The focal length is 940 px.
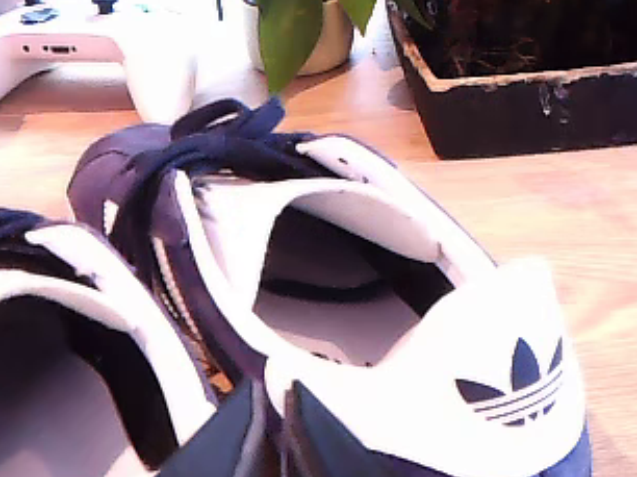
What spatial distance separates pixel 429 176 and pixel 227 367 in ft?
0.727

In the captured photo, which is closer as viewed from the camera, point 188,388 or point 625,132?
point 188,388

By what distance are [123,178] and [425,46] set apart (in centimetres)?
24.6

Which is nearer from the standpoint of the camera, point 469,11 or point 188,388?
point 188,388

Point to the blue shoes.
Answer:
(205,350)

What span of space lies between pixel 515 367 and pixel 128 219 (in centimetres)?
13.3

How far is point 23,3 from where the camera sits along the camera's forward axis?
0.556m

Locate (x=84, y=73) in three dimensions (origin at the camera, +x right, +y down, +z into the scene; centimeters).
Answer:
(-14.5, -10.2, 57.5)

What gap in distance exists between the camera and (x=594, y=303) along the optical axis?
35.9 cm

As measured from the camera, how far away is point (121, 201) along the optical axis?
0.291 meters

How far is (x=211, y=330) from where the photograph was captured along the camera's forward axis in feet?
0.811

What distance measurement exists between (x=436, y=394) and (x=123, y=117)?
35.3 centimetres

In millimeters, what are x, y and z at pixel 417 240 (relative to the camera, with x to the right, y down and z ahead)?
(28, 1, 276)

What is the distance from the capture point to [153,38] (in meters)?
0.494

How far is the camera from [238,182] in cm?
28.4

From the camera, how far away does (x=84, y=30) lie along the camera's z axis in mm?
503

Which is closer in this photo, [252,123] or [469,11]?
[252,123]

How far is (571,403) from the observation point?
0.219 metres
